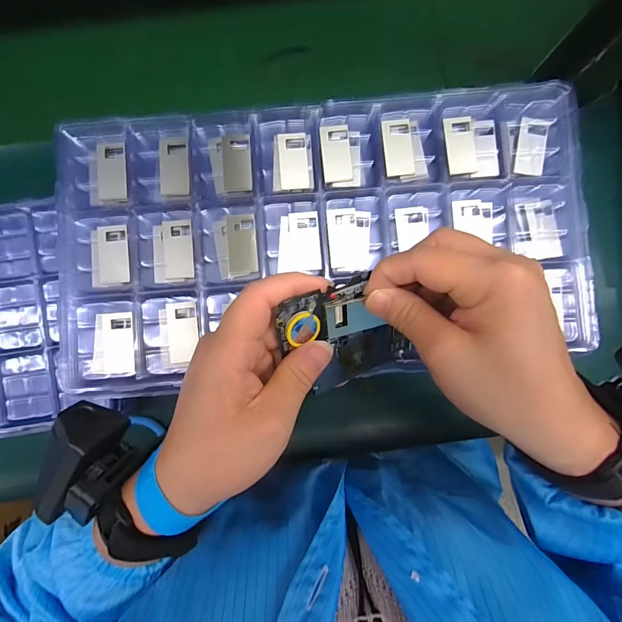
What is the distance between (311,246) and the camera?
0.897ft

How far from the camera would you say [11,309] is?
0.333 meters

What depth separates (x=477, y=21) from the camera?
0.409 meters

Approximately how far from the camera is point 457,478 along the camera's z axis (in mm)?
300

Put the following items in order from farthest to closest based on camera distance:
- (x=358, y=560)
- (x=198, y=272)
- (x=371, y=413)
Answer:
(x=371, y=413)
(x=198, y=272)
(x=358, y=560)

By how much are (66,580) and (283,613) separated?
0.126 metres

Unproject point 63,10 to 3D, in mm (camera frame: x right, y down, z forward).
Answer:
(-438, -533, 649)

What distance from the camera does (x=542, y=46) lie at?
0.383m

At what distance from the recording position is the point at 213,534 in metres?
0.230

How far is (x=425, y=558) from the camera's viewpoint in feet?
0.635

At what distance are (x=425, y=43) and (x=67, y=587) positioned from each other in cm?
55.8

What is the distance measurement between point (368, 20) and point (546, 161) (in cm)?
27.2

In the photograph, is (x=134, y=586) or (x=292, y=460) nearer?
(x=134, y=586)

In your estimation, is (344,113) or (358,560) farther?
(344,113)

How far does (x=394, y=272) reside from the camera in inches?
7.14

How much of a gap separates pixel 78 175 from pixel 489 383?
31.1cm

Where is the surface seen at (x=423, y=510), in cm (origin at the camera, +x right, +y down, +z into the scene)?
(7.0, 12.4, 22.7)

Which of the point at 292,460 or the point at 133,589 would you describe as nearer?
the point at 133,589

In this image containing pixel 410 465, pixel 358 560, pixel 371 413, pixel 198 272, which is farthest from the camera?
pixel 371 413

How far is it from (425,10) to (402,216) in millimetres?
317

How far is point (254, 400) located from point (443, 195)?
0.204 metres

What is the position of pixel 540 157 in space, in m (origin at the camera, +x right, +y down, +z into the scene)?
(0.175, -0.117, 0.279)

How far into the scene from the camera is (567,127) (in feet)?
0.899
